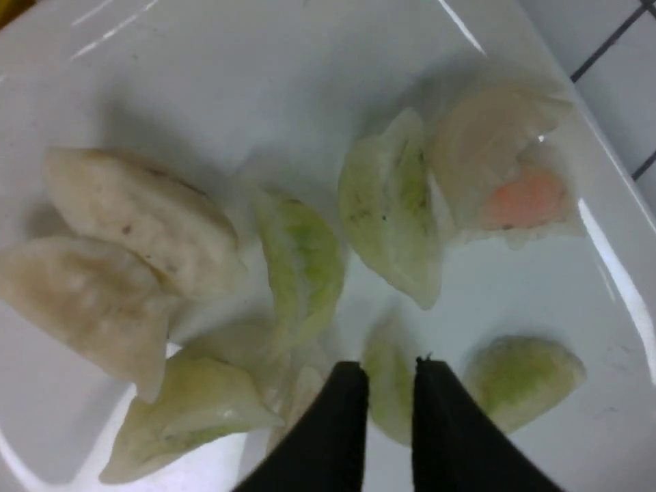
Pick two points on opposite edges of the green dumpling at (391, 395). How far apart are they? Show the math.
True size ≈ 4.0 cm
Edge pixels: (379, 323), (399, 443)
Apparent size = √((399 − 379)² + (443 − 323)²) = 122 px
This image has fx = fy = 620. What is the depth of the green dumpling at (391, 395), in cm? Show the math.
Depth = focal length × true size / apparent size = 620 × 4.0 / 122 = 20.3 cm
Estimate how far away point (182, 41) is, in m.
0.176
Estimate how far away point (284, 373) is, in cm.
18.4
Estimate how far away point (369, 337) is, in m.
0.198
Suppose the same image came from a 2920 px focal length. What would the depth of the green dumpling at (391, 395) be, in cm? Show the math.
Depth = focal length × true size / apparent size = 2920 × 4.0 / 122 = 95.7 cm
